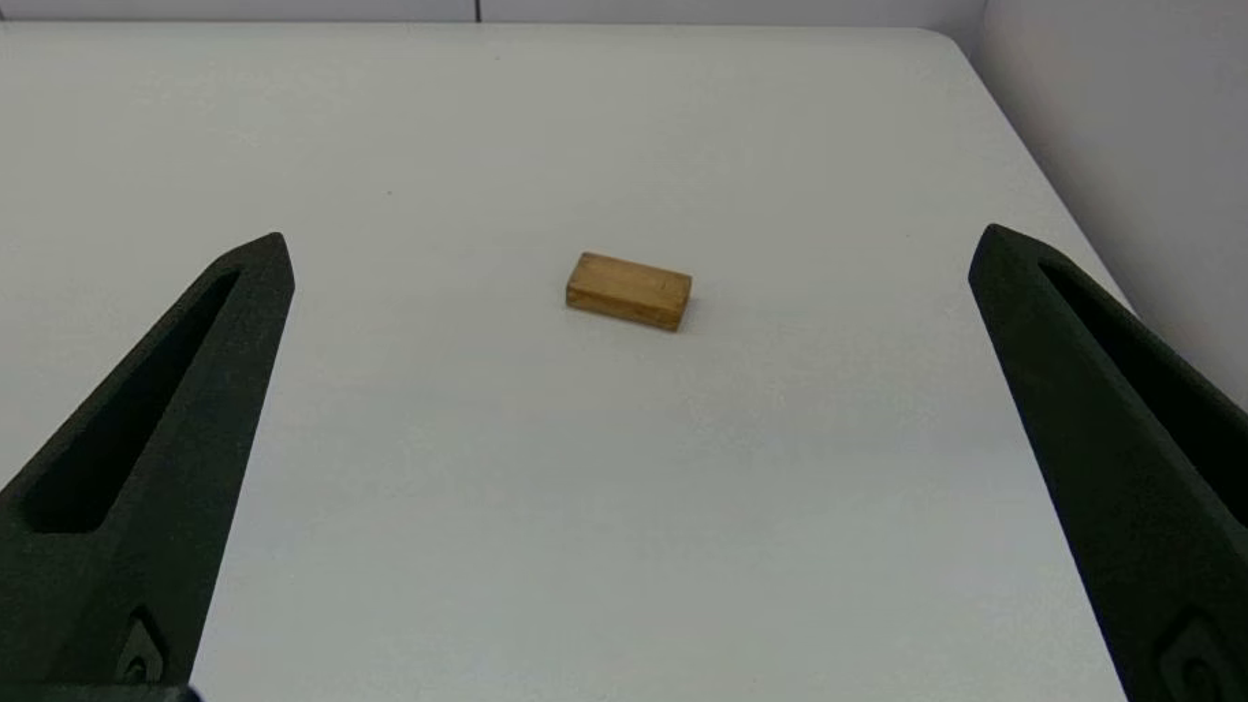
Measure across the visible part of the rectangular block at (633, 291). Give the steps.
Physical size ≈ 5.9 cm
Endpoints: (570, 277), (686, 304)
Apparent size = √((686 − 570)² + (304 − 277)²) = 119 px
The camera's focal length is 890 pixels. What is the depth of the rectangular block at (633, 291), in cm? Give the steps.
Distance from the camera = focal length × physical size ÷ apparent size = 890 × 5.9 ÷ 119 = 44.1 cm
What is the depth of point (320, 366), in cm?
41.2
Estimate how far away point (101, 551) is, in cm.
7.4
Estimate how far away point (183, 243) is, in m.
0.485
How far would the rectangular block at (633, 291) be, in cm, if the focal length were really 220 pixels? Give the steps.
Distance from the camera = focal length × physical size ÷ apparent size = 220 × 5.9 ÷ 119 = 10.9 cm
